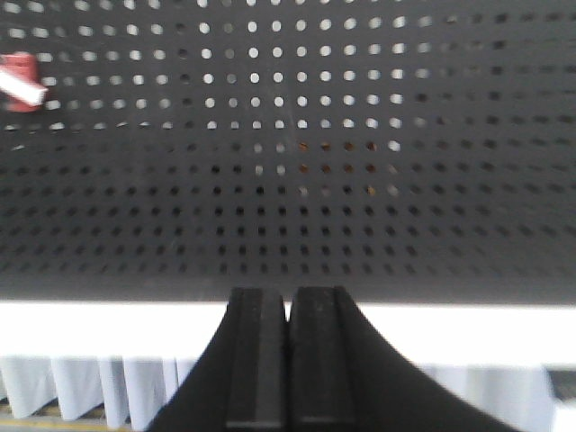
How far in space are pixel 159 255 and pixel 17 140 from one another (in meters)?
0.131

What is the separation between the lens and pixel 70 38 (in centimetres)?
30.1

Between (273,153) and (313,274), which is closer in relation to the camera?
(273,153)

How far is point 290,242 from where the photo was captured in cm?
33.8

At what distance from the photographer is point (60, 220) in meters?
0.344

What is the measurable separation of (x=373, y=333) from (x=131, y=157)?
0.896 feet

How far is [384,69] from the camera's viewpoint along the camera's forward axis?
295 mm

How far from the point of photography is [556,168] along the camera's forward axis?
1.022 ft

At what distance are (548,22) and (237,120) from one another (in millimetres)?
210

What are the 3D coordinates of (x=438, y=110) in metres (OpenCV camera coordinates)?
(0.103, -0.062, 0.301)

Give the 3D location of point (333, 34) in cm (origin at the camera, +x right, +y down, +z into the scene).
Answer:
(3.1, -10.9, 29.0)

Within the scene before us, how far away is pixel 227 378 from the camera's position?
7.7cm

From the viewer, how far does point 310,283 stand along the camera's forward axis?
0.349 m

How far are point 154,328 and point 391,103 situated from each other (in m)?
0.248

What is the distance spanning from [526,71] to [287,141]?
164 mm

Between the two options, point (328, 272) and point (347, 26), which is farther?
point (328, 272)

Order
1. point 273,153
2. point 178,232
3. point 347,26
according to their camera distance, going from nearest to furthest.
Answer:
point 347,26 < point 273,153 < point 178,232

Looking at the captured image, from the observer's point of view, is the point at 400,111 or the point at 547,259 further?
the point at 547,259

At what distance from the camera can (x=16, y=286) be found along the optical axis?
1.202ft

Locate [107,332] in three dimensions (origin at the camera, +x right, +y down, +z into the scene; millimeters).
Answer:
(-141, 104, 354)

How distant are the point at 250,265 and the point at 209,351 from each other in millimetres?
262

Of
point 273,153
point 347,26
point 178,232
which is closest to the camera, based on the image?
point 347,26

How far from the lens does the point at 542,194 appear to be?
0.318 metres
